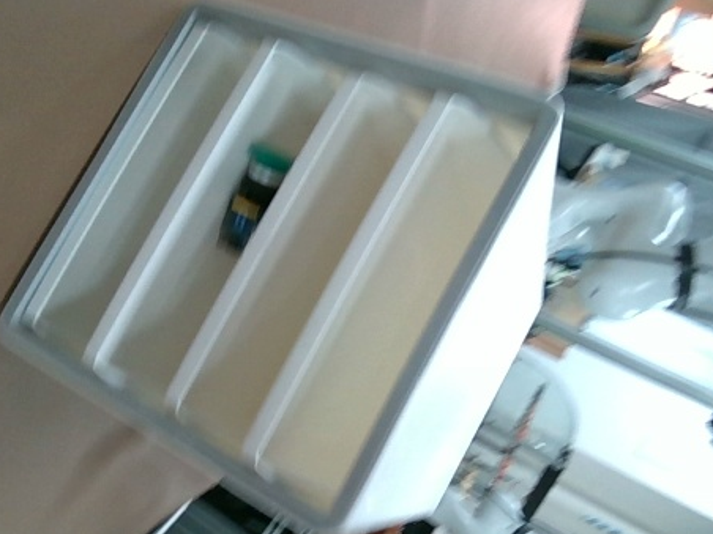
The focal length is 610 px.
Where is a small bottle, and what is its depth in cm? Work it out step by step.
Position in the image: (251, 192)
Edges: (226, 245), (274, 149)
Size in pixels = √((274 - 226)² + (245 - 149)²) = 107 px
Actual size ≈ 7.7 cm
Depth = focal length × actual size / size in pixels = 610 × 7.7 / 107 = 43.9 cm
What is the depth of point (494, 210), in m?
0.348
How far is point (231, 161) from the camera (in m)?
0.429
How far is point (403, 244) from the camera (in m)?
0.367
